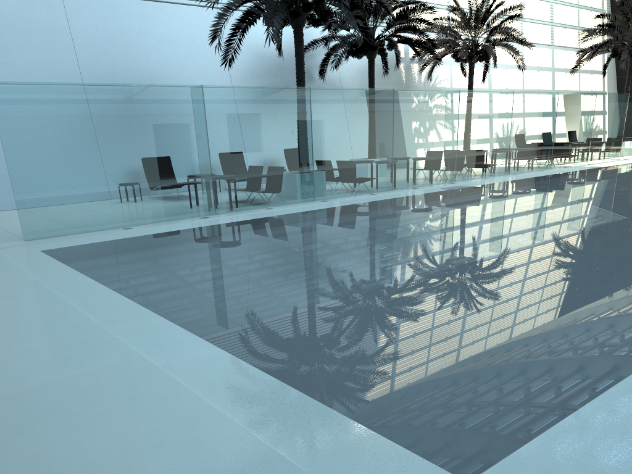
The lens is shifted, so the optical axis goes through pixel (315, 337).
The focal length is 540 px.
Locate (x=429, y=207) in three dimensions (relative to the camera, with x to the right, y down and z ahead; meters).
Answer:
(2.56, -2.93, 12.14)

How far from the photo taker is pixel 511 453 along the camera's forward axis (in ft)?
9.53

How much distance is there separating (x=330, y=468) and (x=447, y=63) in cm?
2674

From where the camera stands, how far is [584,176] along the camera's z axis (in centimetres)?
1745

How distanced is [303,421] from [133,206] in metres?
8.95

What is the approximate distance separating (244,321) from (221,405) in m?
1.77

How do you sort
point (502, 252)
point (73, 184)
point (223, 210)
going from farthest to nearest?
point (223, 210) > point (73, 184) > point (502, 252)

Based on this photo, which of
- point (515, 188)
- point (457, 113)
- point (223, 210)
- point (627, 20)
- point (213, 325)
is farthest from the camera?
point (627, 20)

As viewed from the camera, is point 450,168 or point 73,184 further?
point 450,168

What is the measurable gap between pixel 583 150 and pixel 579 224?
48.0 feet

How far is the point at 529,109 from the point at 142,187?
14013 millimetres

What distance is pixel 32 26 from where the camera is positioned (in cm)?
1483

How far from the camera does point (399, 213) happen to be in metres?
11.4

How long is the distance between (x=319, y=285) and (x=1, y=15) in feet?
46.5

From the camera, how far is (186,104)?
11.0 metres

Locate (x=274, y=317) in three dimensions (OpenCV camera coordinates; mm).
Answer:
(-400, -191, 5243)

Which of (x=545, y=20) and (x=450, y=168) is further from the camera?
(x=545, y=20)

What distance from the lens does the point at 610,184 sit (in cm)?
1495

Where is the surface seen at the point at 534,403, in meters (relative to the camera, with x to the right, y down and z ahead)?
(1.38, 0.42, 3.41)

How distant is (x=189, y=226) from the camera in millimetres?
10887

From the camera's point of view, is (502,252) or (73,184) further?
(73,184)

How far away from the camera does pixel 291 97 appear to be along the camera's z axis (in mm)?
12510

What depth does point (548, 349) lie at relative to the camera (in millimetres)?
4232
